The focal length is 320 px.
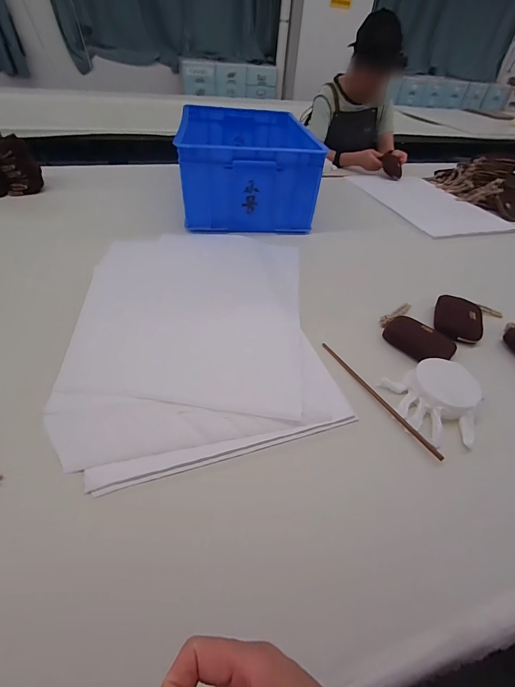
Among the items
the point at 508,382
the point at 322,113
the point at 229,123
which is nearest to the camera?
the point at 508,382

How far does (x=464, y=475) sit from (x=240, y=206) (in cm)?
73.1

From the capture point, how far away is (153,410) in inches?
17.11

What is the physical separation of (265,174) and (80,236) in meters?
0.769

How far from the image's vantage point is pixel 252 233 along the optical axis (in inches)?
34.33

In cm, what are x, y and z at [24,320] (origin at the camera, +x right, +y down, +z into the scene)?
(-83.4, -8.3, 113.5)

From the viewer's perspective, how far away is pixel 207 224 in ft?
2.695

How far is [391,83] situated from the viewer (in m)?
1.418

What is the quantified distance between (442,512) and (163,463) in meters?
0.351

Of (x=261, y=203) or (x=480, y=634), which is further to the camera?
(x=261, y=203)

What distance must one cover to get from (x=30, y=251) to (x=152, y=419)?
39.63 inches

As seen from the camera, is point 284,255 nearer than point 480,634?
No

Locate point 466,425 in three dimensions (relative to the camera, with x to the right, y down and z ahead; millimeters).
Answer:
(304, 119, 461)

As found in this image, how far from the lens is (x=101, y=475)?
1.240 feet

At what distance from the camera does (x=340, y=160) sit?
142.3cm

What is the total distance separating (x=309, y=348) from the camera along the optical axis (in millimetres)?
552

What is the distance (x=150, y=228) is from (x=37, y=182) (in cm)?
37.9

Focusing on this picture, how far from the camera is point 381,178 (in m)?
1.291

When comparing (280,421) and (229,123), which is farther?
(229,123)

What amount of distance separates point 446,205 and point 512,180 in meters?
0.260

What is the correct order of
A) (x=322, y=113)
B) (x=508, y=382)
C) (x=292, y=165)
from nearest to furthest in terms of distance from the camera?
(x=508, y=382), (x=292, y=165), (x=322, y=113)

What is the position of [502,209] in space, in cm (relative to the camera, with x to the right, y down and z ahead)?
(89.4, -48.9, 115.6)

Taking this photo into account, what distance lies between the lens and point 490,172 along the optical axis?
4.054 feet
